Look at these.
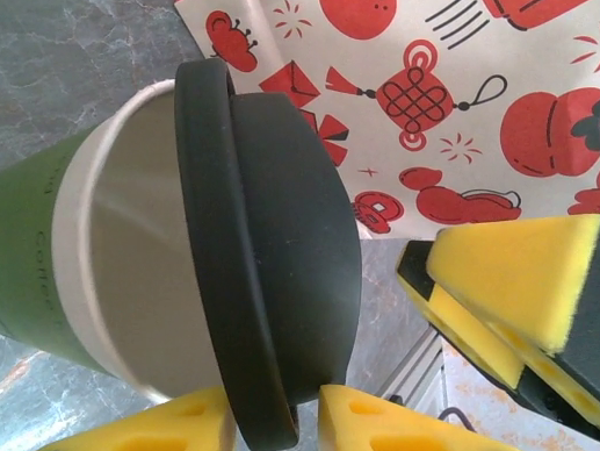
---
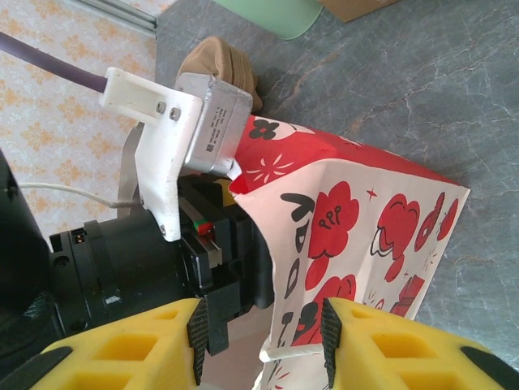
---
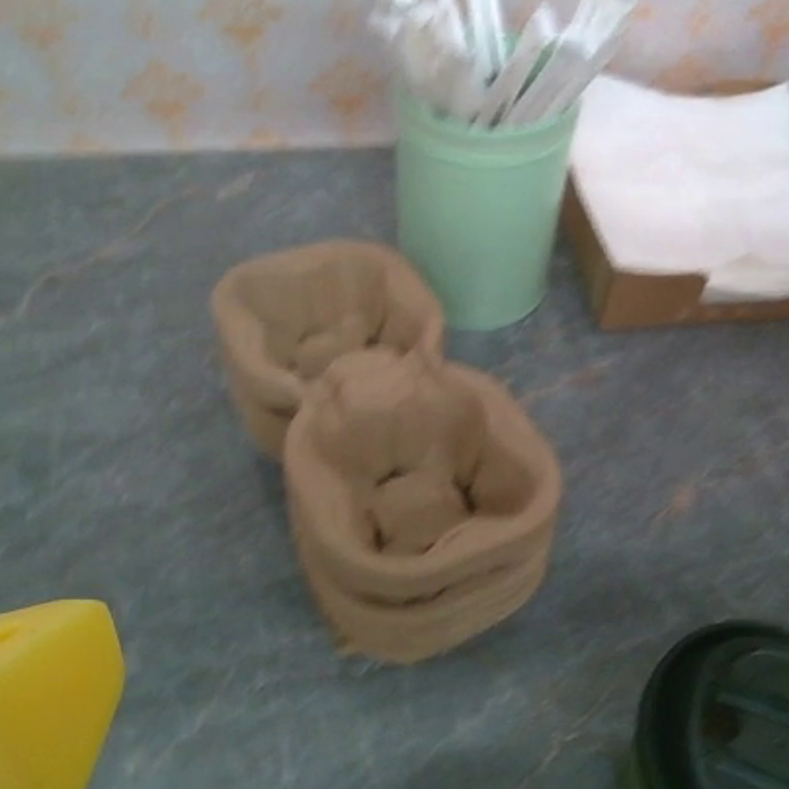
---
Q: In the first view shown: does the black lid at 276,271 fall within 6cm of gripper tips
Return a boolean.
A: True
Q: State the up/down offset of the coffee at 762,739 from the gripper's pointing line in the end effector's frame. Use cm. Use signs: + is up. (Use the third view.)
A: -15.6
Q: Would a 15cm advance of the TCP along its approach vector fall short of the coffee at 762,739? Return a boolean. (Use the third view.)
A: False
